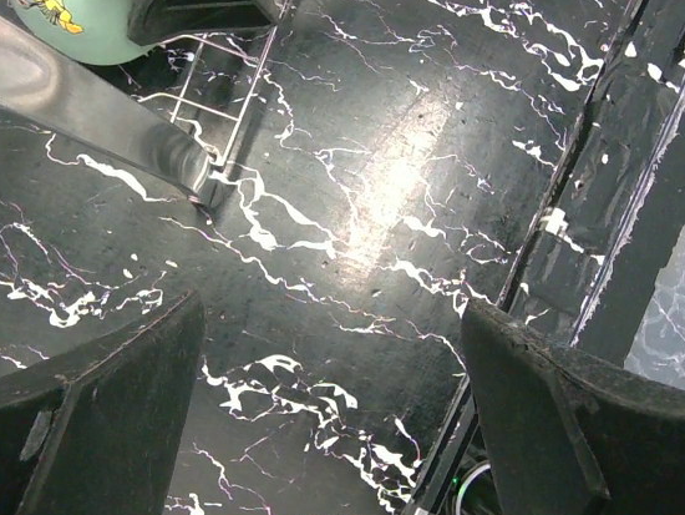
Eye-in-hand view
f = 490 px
Could you estimate how far point (314,509) is from the camera in centimeters?
Around 35.4 cm
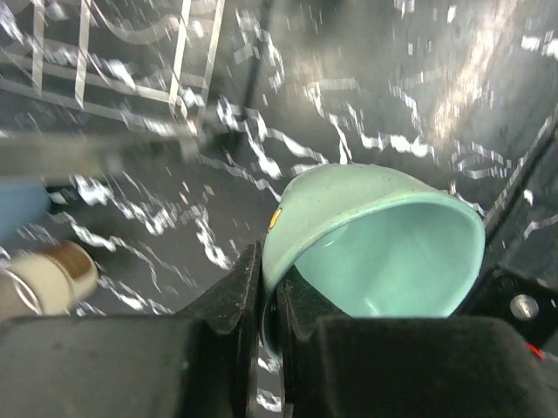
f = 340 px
Could you estimate how far point (378,259) is from the camera in centimeters?
Around 16.6 cm
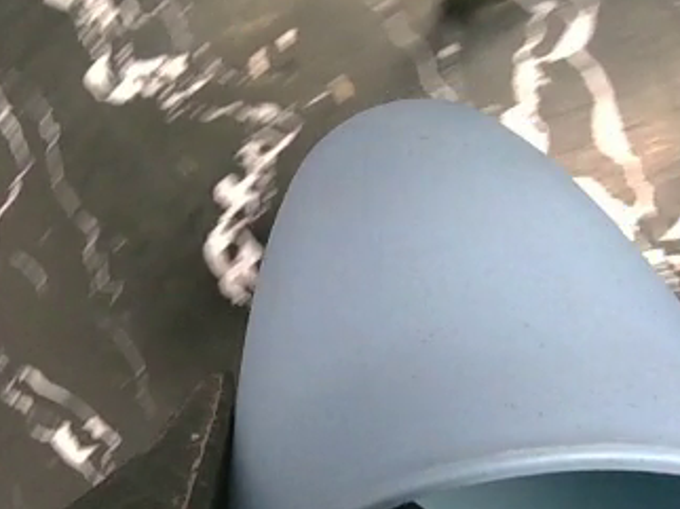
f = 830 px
Could you estimate how far point (655,495) is from the camera in centimeters?
Around 13.0 cm
